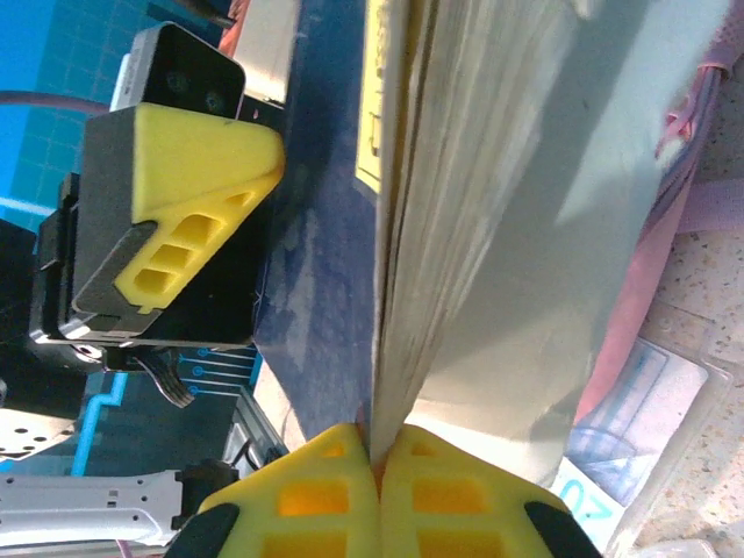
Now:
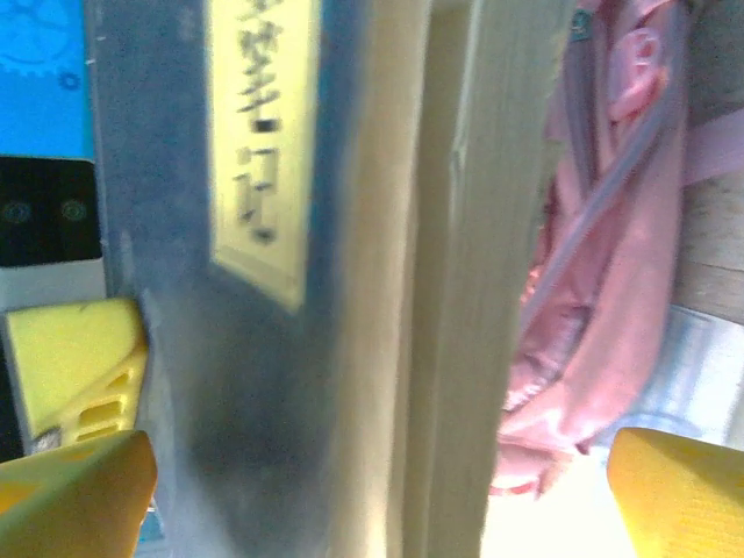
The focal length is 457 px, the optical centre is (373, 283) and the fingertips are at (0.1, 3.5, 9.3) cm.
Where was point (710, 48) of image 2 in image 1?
[718, 119]
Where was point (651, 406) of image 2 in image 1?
[598, 423]
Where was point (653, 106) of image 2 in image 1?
[677, 151]
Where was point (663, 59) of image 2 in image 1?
[692, 116]
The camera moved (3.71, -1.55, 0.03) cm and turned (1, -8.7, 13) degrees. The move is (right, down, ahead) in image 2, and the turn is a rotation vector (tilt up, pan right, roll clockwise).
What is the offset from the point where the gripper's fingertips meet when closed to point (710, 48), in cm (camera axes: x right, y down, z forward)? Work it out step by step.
Same point in image 1: (718, 119)
Lens distortion: small
Corrected for the turn = (718, 119) rotated by (-1, 8.7, -13) degrees = (784, 16)
Parallax in x = 784 − 710 = 74 px
Pixels from centre = 784 − 373 = 411 px
Depth = (focal length × move right − pixels from centre × move ahead) / parallax = (457 × 3.71 − 411 × 0.03) / 74 = (1695.47 − 12.33) / 74 = 1683.14 / 74 = 22.7 cm
Right of the camera ≈ 16.9 cm
Down from the camera ≈ -11.8 cm
From the fingertips = (right, down, depth) − fingertips = (16.9, -11.8, 22.7) − (0.1, 3.5, 9.3) = (16.8, -15.3, 13.4) cm
Between the fingers? no
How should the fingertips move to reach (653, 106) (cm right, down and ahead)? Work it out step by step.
Same point in image 1: (677, 151)
Lens distortion: small
Corrected for the turn = (677, 151) rotated by (-1, 8.7, -13) degrees = (743, 64)
Parallax in x = 743 − 653 = 90 px
Pixels from centre = 743 − 373 = 370 px
Depth = (focal length × move right − pixels from centre × move ahead) / parallax = (457 × 3.71 − 370 × 0.03) / 90 = (1695.47 − 11.1) / 90 = 1684.37 / 90 = 18.7 cm
Right of the camera ≈ 11.6 cm
Down from the camera ≈ -7.4 cm
From the fingertips = (right, down, depth) − fingertips = (11.6, -7.4, 18.7) − (0.1, 3.5, 9.3) = (11.5, -10.9, 9.4) cm
Between the fingers? no
